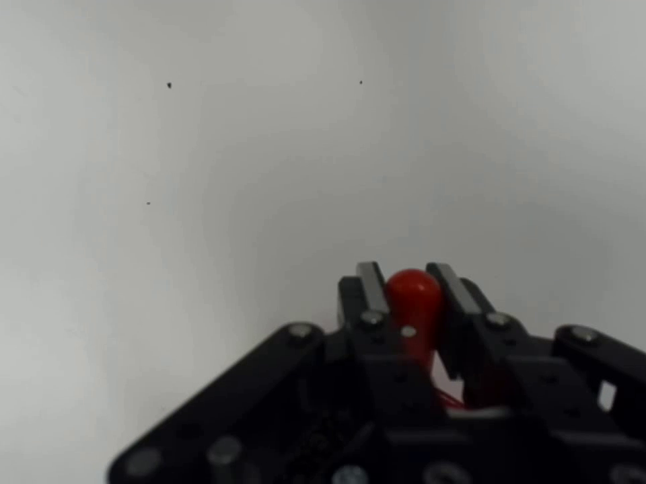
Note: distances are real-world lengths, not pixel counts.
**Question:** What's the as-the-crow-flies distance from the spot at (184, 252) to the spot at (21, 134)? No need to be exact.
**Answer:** approx. 0.11m

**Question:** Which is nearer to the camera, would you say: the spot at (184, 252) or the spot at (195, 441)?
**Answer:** the spot at (195, 441)

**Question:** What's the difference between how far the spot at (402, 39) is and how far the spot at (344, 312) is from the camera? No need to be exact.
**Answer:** approx. 0.10m

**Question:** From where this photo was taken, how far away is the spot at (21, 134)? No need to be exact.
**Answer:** approx. 0.26m

